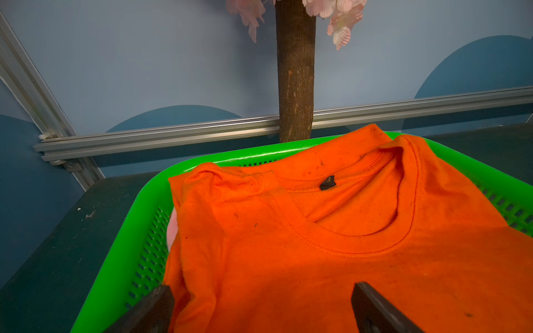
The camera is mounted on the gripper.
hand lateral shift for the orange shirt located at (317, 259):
4.4 cm to the right
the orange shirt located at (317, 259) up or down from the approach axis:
down
